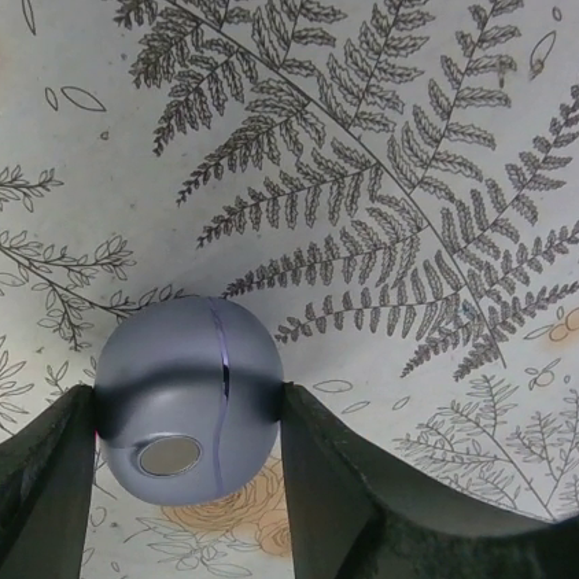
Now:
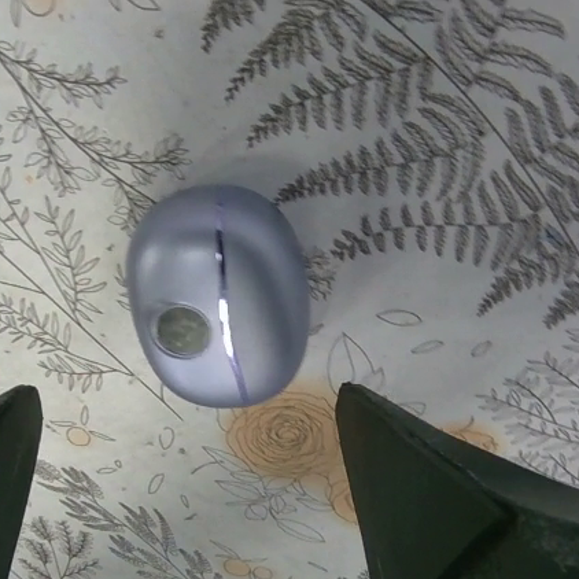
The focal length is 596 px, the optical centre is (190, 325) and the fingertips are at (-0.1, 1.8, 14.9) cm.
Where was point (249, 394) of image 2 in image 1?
[223, 492]
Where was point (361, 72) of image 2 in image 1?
[317, 176]
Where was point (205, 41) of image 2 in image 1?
[157, 144]
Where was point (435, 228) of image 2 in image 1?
[372, 310]
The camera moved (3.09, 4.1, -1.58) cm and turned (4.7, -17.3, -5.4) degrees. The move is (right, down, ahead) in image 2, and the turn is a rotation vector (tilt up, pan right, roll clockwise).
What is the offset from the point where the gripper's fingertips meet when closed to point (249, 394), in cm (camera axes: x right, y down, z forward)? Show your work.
Same point in image 1: (223, 492)
Lens distortion: small
Without the rotation = (223, 492) rotated by (-4.7, 17.3, 5.4) degrees = (396, 570)
Disparity in y = 570 - 394 = 176 px
Pixels from centre = 570 - 325 = 245 px
Depth = (focal length * move down - pixels from centre * move ahead) / disparity = (596 * 4.1 - 245 * (-1.58)) / 176 = (2443.6 - (-387.1)) / 176 = 2830.7 / 176 = 16.1 cm
Right of the camera = (x - centre x) * depth / focal length = (249 - 190) * 16.1 / 596 = 1.6 cm
Down from the camera = (y - centre y) * depth / focal length = (394 - 325) * 16.1 / 596 = 1.9 cm
Offset = (right, down, depth) - fingertips = (1.6, 1.9, 16.1) - (-0.1, 1.8, 14.9) = (1.7, 0.1, 1.2) cm
Between the fingers? maybe
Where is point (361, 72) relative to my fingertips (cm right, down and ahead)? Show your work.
Same point in image 1: (317, 176)
Lens distortion: small
Without the rotation = (317, 176) rotated by (-4.7, 17.3, 5.4) degrees = (534, 235)
Disparity in x = 534 - 361 = 173 px
Pixels from centre = 534 - 190 = 344 px
Depth = (focal length * move right - pixels from centre * move ahead) / disparity = (596 * 3.09 - 344 * (-1.58)) / 173 = (1841.64 - (-543.52)) / 173 = 2385.16 / 173 = 13.8 cm
Right of the camera = (x - centre x) * depth / focal length = (361 - 190) * 13.8 / 596 = 4.0 cm
Down from the camera = (y - centre y) * depth / focal length = (72 - 325) * 13.8 / 596 = -5.9 cm
Offset = (right, down, depth) - fingertips = (4.0, -5.9, 13.8) - (-0.1, 1.8, 14.9) = (4.1, -7.7, -1.1) cm
Between the fingers? no
